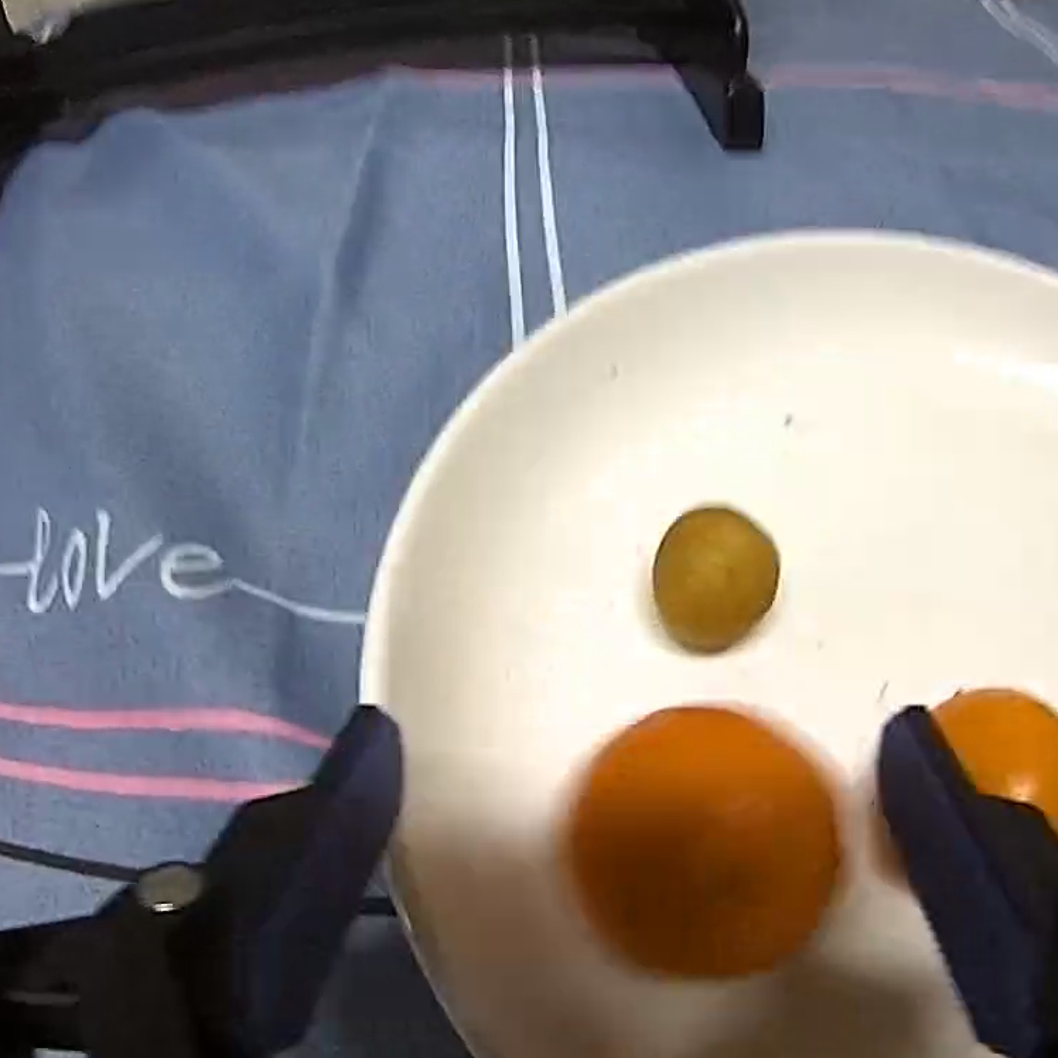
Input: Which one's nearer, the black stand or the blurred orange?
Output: blurred orange
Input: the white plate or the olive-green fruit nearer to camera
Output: olive-green fruit
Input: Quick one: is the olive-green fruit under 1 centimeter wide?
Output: no
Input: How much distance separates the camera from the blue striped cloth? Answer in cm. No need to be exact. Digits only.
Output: 22
